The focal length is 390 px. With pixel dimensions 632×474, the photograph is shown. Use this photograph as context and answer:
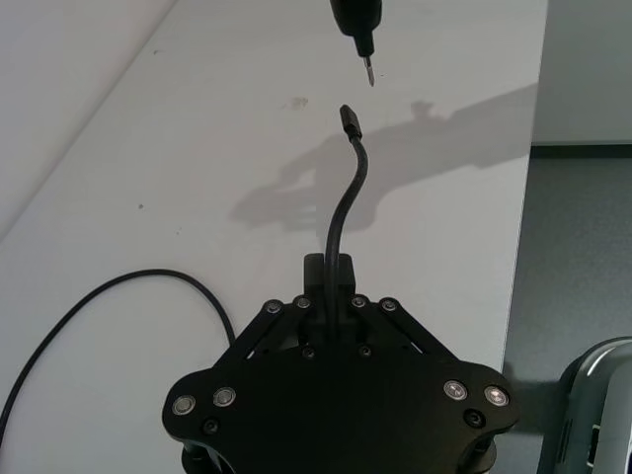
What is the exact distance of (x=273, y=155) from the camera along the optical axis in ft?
1.290

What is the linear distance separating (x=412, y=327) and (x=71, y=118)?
54.3cm

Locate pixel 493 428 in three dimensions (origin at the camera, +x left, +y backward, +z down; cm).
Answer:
(-4.4, -9.5, 4.7)

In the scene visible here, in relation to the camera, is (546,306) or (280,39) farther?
(546,306)

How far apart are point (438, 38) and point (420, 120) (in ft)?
0.527

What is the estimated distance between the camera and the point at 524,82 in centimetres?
39.6

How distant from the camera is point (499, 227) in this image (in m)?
0.298

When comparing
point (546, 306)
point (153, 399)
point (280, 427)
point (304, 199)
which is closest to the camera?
point (280, 427)

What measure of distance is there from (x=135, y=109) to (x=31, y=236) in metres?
0.204

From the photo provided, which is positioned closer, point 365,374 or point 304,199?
point 365,374

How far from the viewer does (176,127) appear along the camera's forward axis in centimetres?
45.3

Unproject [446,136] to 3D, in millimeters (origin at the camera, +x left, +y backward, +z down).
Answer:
(-125, -369, -97)

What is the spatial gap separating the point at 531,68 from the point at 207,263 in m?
0.384

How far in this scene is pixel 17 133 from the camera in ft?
1.453

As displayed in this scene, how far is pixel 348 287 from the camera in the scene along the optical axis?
0.500 ft

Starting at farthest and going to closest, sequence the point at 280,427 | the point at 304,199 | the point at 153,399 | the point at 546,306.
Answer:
the point at 546,306, the point at 304,199, the point at 153,399, the point at 280,427

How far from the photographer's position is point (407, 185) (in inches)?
13.35

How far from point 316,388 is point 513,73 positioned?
16.84 inches

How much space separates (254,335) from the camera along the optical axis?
13.5 cm

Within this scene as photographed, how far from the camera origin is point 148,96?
0.506 metres

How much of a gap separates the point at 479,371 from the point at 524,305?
93.0 cm

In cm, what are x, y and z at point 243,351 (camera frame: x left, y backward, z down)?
(2.4, -12.8, 3.7)

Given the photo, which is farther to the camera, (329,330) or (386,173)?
(386,173)
